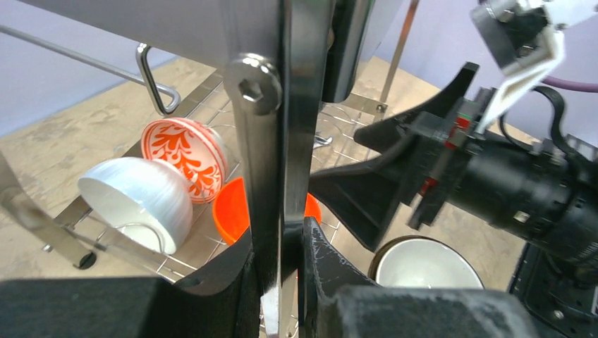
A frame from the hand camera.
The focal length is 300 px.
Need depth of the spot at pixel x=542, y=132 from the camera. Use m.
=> 0.598 m
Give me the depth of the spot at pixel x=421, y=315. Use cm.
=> 3.1 cm
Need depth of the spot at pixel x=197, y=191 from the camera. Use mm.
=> 376 mm
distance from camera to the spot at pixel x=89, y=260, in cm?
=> 36.4 cm
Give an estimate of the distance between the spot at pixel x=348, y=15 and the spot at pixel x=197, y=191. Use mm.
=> 349 mm
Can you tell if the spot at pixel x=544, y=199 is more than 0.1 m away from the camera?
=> Yes
